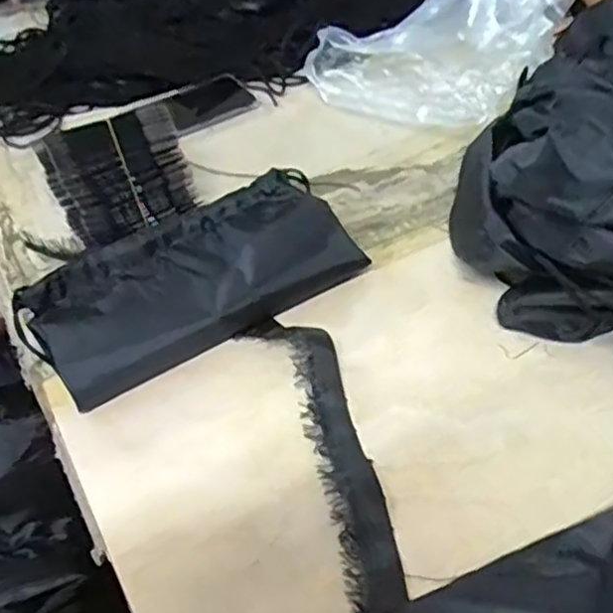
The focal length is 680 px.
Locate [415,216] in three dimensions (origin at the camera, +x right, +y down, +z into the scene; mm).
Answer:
(105, -84, 687)

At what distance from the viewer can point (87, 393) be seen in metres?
0.53

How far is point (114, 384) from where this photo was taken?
0.54m

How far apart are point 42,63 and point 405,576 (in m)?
0.76

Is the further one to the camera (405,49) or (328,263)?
(405,49)

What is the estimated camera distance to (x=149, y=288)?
1.895 feet

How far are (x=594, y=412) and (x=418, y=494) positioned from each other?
0.15 meters

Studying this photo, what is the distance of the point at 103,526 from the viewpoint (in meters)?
0.46

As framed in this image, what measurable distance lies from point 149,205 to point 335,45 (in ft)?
1.00

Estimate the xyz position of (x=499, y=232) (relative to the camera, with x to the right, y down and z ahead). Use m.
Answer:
(0.152, -0.055, 0.560)

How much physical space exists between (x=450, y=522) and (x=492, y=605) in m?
0.07

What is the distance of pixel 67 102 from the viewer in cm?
86.8

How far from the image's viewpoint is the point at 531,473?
488mm

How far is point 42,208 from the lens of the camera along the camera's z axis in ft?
2.35

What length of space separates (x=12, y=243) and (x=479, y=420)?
472mm

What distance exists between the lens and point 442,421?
52.1cm

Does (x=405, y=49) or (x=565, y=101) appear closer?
(x=565, y=101)

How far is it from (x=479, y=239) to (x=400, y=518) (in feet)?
0.80

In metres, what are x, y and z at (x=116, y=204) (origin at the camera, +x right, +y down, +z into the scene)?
(-0.175, -0.091, 0.636)

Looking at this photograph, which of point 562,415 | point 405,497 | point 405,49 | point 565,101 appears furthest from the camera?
point 405,49

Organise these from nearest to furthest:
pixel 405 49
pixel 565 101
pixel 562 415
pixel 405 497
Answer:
pixel 405 497
pixel 562 415
pixel 565 101
pixel 405 49

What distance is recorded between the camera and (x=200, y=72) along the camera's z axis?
3.068ft

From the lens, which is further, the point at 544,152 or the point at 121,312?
the point at 121,312
